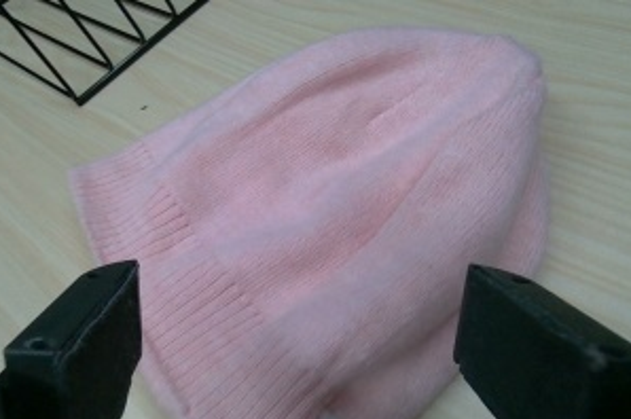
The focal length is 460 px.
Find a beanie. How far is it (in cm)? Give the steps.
Location: (335, 212)
Edges: (261, 73), (435, 395)
Apparent span = sqrt((435 - 261)^2 + (395 - 73)^2) = 366 px
Real span ≈ 15.9 cm
Distance from the camera = focal length * real span / apparent span = 460 * 15.9 / 366 = 20.0 cm
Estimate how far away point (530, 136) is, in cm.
17.6
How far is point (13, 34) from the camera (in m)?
0.37
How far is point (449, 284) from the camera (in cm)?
15.8
